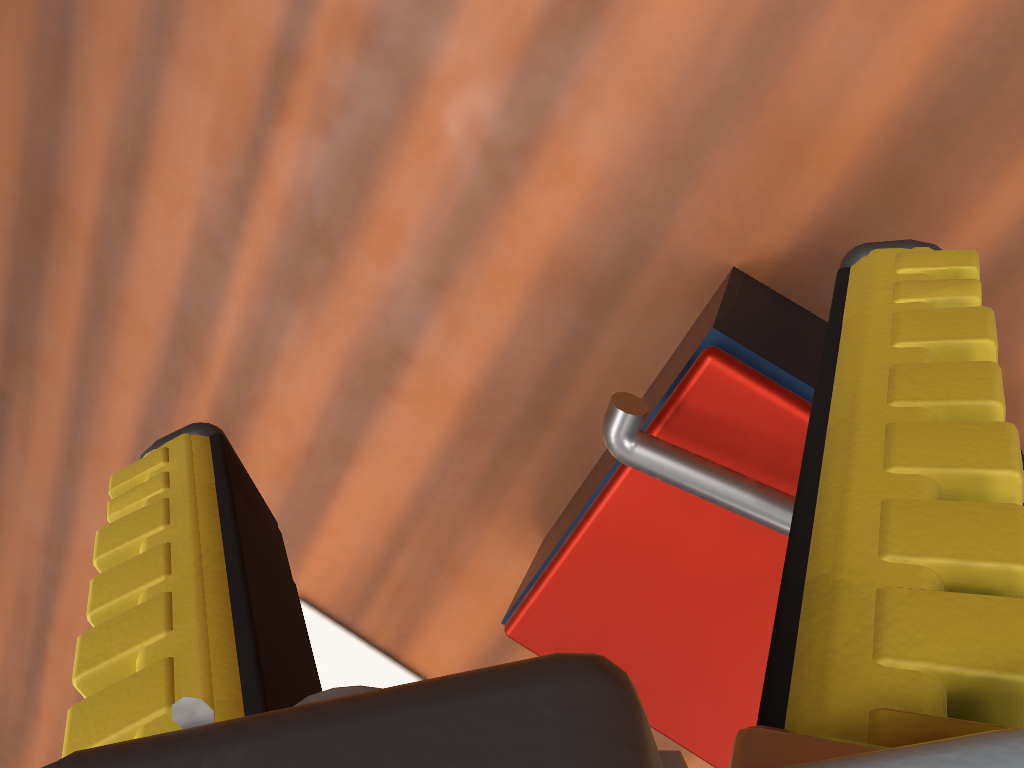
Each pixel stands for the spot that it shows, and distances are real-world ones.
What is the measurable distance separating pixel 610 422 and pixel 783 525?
0.050 meters

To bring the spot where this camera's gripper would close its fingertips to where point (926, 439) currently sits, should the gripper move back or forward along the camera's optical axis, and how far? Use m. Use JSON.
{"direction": "back", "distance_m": 0.058}

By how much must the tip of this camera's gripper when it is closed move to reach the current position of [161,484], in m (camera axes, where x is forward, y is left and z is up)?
(-0.017, 0.059, -0.012)

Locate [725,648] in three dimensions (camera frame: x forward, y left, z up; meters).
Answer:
(0.248, -0.066, -0.082)

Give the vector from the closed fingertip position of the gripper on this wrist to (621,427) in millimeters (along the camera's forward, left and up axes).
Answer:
(59, -24, -7)

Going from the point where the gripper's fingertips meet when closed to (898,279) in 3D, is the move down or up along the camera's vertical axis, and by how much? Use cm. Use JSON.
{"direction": "up", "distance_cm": 1.9}

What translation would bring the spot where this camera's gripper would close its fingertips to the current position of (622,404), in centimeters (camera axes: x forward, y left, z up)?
(6.0, -2.5, -0.1)

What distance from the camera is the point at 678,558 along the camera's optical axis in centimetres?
23.8

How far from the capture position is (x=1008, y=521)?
7.3cm

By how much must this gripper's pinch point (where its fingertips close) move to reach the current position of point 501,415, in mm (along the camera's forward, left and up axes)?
(166, 7, -8)

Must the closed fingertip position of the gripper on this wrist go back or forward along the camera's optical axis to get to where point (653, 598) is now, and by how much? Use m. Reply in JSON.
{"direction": "forward", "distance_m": 0.106}

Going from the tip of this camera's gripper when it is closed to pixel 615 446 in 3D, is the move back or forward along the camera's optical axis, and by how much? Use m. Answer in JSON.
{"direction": "forward", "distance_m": 0.062}

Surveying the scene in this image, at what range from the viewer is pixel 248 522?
124 mm

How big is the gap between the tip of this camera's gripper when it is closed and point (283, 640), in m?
0.058

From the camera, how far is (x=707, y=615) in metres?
0.244

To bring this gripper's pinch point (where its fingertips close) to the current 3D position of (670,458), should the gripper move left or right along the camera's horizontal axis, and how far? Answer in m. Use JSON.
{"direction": "right", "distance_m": 0.037}

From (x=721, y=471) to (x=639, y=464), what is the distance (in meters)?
0.021

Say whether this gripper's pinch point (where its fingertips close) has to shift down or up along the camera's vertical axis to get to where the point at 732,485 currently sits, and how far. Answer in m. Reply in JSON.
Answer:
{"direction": "down", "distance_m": 0.022}

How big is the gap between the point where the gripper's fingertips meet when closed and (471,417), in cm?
17.3
